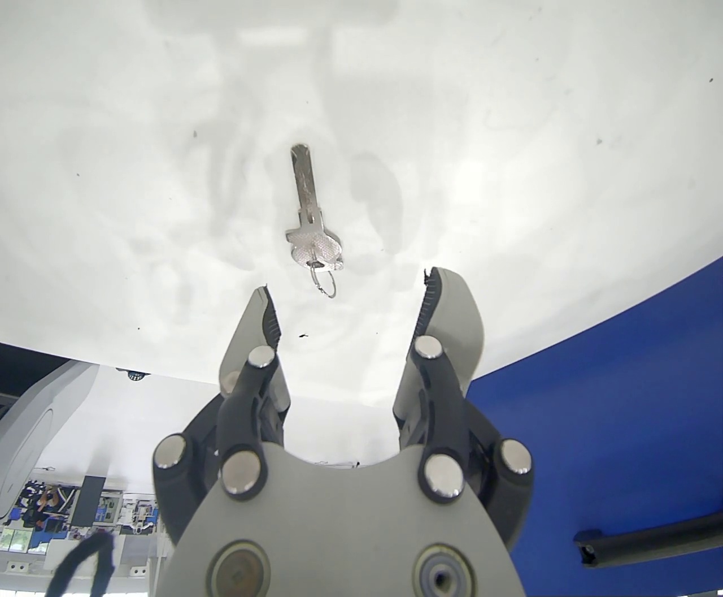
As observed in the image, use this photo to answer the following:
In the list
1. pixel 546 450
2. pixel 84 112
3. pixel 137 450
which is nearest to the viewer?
pixel 84 112

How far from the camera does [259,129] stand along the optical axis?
93 mm

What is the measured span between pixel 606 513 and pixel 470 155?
0.331 meters

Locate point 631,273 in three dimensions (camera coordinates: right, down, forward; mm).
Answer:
(199, -8, 181)

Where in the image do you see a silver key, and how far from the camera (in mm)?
[310, 208], 119 mm

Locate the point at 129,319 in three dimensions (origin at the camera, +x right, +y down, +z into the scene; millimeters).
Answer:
(-144, 22, 166)

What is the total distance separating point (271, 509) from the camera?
53 millimetres

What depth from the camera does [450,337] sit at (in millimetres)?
94

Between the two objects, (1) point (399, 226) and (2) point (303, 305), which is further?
(2) point (303, 305)

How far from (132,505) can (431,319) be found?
599.9cm

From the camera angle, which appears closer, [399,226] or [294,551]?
[294,551]

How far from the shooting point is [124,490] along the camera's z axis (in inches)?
149.19

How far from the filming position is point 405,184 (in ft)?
0.377

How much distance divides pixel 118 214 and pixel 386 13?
0.414 feet

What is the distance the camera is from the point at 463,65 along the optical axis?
0.084 metres

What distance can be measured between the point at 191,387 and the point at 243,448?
2.159 meters

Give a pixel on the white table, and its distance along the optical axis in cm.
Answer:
[509, 141], 10.4 cm

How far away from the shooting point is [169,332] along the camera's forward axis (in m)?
0.180

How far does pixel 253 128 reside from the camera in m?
0.093
